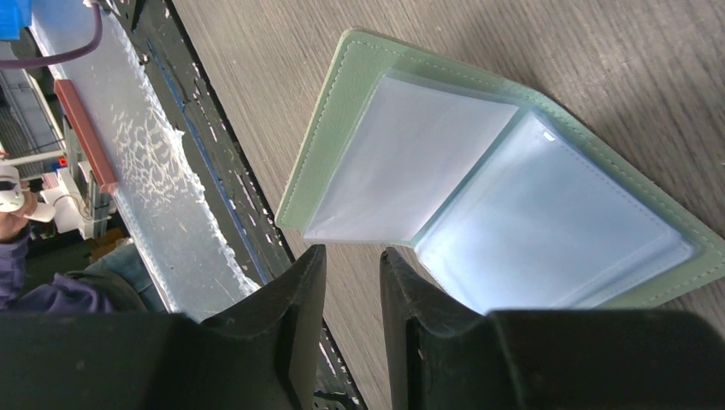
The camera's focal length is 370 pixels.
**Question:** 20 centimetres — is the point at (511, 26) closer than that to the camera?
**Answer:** Yes

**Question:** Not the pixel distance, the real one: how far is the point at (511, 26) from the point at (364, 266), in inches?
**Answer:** 6.5 inches

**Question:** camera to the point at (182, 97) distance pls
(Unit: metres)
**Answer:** 0.360 metres

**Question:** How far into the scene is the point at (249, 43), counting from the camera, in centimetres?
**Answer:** 25.5 centimetres

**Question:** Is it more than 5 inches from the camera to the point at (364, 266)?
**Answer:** Yes

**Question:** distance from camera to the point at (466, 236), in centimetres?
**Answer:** 17.2 centimetres

